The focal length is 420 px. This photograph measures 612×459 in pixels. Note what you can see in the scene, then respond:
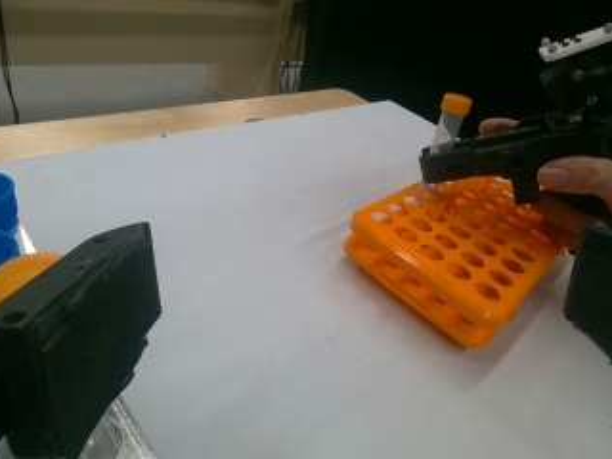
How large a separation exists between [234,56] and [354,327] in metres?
1.730

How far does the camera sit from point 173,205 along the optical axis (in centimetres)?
34.8

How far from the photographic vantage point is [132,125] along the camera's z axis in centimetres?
48.3

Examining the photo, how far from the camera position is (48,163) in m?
0.358

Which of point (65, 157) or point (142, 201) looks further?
point (65, 157)

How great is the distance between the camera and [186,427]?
209mm

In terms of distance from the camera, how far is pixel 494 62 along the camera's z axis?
3.567 ft

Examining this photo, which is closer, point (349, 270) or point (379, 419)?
point (379, 419)

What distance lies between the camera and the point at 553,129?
0.939 feet

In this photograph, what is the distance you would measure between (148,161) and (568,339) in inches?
15.36

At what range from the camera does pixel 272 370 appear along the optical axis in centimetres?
24.5

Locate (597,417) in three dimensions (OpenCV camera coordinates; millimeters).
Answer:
(191, 123, 264)

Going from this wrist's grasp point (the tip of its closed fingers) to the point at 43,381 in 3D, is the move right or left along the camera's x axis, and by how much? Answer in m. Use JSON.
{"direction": "left", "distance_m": 0.049}

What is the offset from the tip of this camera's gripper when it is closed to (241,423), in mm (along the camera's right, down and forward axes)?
(-46, 94, 103)

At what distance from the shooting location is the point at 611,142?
0.872ft

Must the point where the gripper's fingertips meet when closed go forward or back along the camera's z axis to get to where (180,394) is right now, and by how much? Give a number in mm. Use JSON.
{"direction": "forward", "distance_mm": 108}

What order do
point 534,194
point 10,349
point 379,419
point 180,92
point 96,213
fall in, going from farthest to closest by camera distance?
point 180,92
point 96,213
point 534,194
point 379,419
point 10,349

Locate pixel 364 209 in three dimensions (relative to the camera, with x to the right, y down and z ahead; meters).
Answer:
(0.044, -0.015, 0.311)

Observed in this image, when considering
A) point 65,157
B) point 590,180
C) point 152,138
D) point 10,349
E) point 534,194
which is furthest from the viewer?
point 152,138

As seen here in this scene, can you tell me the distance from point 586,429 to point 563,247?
0.458ft

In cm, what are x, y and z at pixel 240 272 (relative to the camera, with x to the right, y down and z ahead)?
(-4.8, 3.1, 30.3)

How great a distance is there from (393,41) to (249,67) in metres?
0.739

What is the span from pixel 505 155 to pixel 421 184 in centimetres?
7.5

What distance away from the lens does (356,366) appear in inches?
10.18

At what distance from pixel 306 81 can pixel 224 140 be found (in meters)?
1.187

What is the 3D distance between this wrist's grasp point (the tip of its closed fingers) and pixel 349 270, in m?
0.217

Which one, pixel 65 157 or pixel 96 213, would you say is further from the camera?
pixel 65 157
